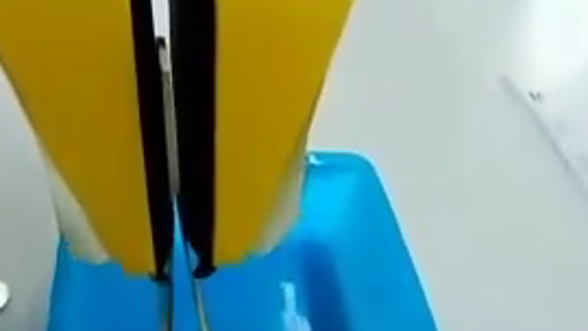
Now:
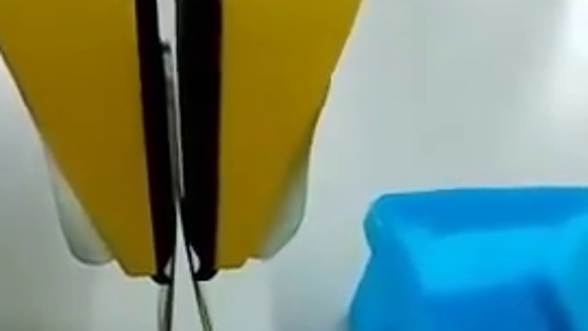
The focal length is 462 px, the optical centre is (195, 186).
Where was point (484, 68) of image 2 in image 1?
[351, 43]
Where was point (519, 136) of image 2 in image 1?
[359, 108]
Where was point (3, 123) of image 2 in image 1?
out of view
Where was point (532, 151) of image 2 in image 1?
[368, 122]
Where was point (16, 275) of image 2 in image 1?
out of view
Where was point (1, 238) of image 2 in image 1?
out of view
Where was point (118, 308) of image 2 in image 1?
out of view
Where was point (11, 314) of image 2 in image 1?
out of view
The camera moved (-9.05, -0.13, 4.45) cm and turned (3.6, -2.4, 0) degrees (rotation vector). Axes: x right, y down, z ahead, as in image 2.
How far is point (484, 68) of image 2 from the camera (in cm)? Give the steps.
In image 1: (351, 43)
Lens distortion: too large to triangulate
Depth by eye ≈ 31.7 cm
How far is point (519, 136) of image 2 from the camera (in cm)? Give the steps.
In image 1: (359, 108)
Lens distortion: too large to triangulate
Depth by eye ≈ 24.9 cm
